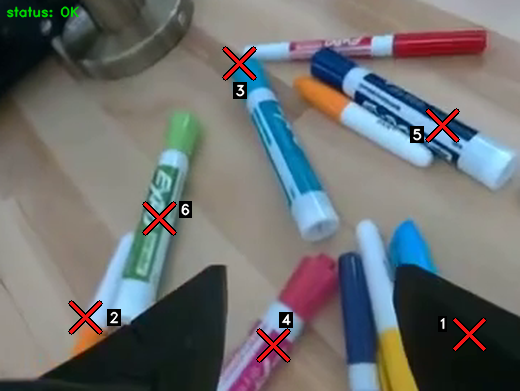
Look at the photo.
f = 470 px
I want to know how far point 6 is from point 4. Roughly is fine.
around 0.09 m
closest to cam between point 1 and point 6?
point 1
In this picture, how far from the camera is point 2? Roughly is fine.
around 0.22 m
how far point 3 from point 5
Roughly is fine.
around 0.12 m
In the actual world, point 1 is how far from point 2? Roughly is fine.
around 0.20 m
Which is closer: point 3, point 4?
point 4
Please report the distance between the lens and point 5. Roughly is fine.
around 0.21 m
